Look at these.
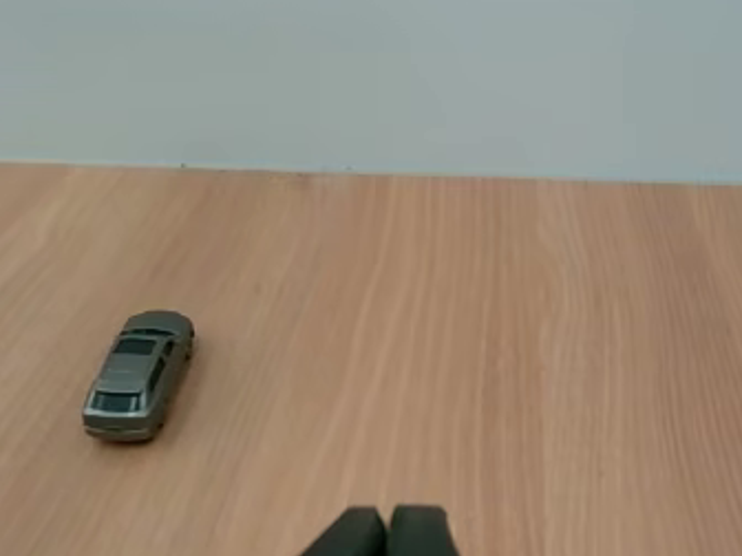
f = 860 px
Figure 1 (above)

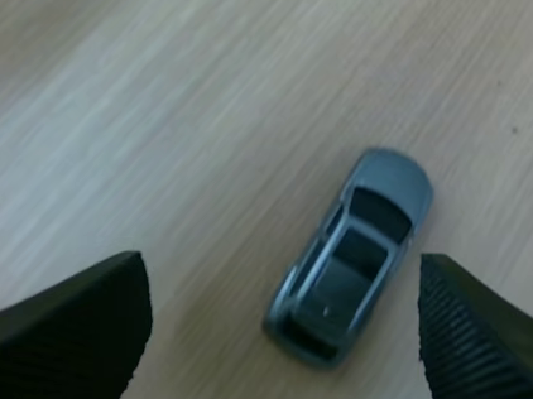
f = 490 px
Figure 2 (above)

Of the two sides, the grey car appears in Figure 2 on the right.
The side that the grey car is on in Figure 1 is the left.
